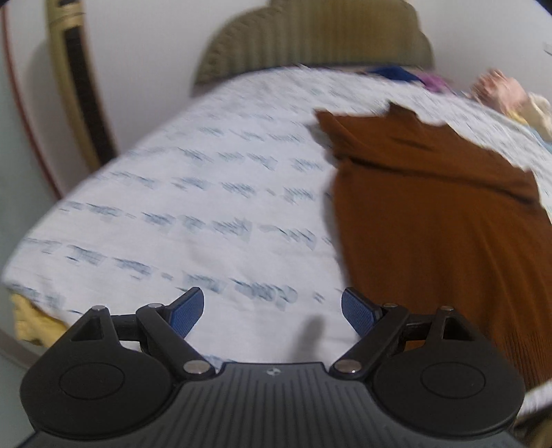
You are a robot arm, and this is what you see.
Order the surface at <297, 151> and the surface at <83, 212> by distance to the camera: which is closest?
The surface at <83, 212>, by the look of it.
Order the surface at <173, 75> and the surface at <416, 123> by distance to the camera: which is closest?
The surface at <416, 123>, by the look of it.
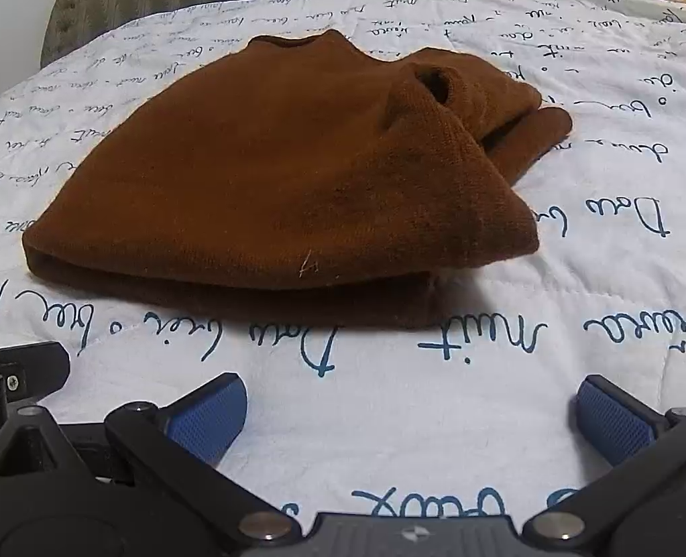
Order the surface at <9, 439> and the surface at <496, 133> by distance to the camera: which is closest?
The surface at <9, 439>, by the look of it.
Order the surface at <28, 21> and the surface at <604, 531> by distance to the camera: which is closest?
The surface at <604, 531>, by the look of it.
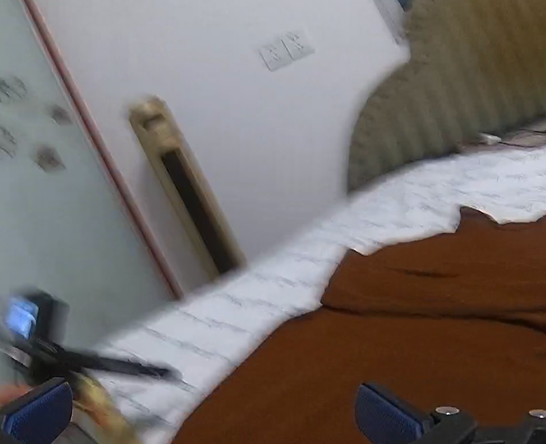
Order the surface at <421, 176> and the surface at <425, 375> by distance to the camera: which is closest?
The surface at <425, 375>, by the look of it.
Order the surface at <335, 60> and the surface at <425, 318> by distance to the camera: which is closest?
The surface at <425, 318>, by the look of it.
